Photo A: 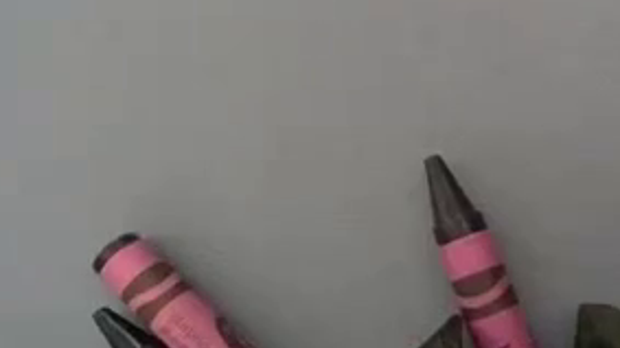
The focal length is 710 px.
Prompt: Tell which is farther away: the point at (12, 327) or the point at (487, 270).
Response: The point at (12, 327)

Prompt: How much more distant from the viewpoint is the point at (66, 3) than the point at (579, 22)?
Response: 2.4 cm

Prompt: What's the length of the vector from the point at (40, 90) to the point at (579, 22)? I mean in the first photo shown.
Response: 8.6 cm

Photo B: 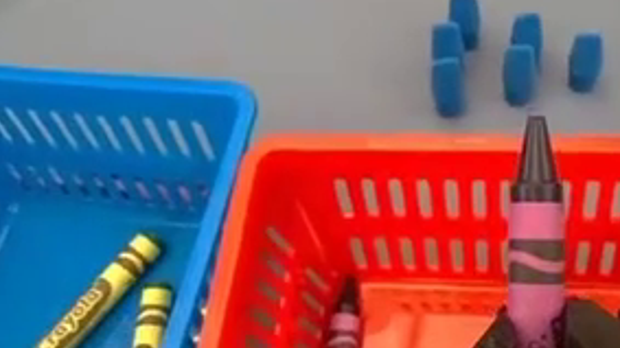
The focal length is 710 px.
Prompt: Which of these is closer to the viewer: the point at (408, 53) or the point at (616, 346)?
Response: The point at (616, 346)

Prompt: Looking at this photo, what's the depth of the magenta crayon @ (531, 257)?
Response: 9.4 cm

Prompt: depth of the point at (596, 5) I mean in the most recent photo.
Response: 24.8 cm

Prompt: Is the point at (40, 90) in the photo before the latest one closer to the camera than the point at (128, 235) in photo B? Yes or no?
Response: Yes

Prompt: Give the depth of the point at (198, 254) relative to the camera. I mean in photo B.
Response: 16.5 cm

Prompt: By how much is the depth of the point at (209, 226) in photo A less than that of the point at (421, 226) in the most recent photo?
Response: 7.2 cm

